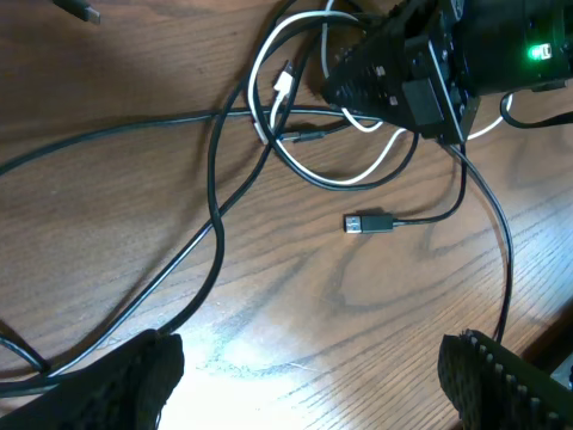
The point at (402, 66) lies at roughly 195 millimeters from the camera.
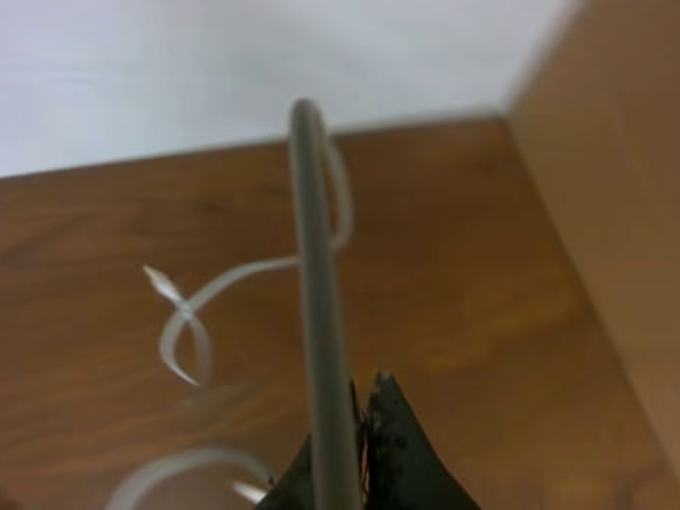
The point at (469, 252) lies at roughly 613 millimeters from the camera.
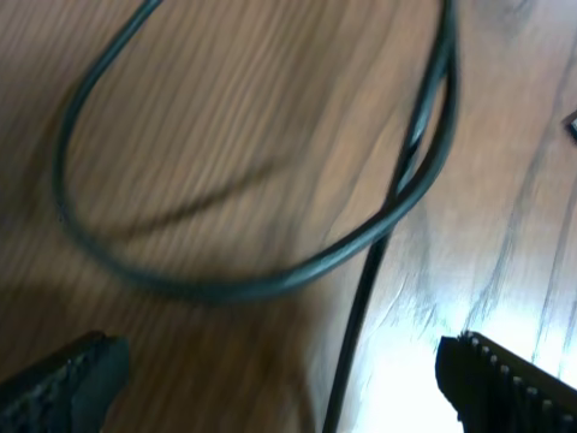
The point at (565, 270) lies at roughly 153 millimeters from the camera.
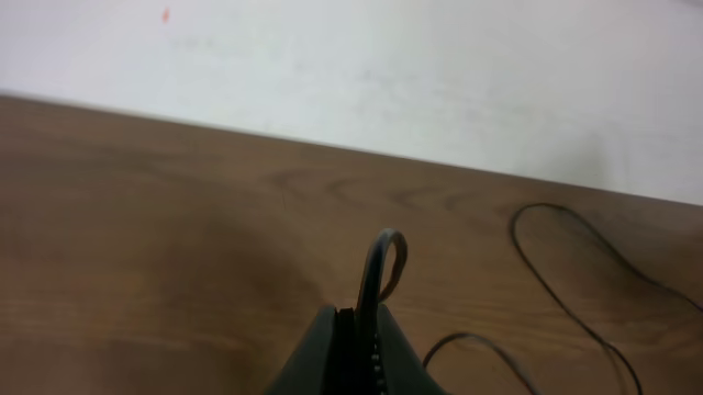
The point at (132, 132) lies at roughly 524 millimeters from the camera.
